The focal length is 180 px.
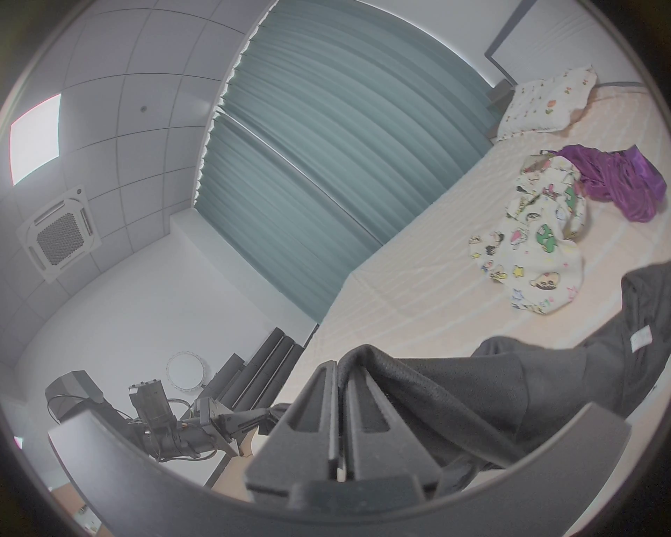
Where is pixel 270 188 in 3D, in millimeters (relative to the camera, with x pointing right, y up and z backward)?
(-722, 896, -1870)

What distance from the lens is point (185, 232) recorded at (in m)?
2.237

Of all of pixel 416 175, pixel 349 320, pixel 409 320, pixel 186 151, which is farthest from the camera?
pixel 186 151

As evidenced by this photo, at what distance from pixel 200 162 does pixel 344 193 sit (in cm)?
219.2

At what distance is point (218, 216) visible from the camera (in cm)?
239.1

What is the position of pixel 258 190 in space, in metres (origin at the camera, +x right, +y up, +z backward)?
(-0.890, 0.921, -1.932)

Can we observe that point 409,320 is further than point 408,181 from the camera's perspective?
No

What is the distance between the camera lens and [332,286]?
2314 millimetres

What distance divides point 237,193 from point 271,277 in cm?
128.1

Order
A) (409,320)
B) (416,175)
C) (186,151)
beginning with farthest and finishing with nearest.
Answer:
(186,151) > (416,175) > (409,320)

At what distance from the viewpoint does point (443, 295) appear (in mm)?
432

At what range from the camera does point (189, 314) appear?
2017 mm

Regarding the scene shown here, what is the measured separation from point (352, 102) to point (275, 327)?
8.925 feet

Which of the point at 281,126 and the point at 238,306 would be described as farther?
the point at 238,306

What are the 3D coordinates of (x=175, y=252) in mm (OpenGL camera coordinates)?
(-2491, 250, -2270)

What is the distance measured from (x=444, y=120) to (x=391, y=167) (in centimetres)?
58.9

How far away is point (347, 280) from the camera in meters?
1.548

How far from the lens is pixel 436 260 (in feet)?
1.929

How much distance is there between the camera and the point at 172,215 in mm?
2188

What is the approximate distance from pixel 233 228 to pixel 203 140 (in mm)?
1315

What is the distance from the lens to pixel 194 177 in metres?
2.100

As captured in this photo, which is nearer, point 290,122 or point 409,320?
point 409,320

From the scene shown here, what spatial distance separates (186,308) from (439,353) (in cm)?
284.2
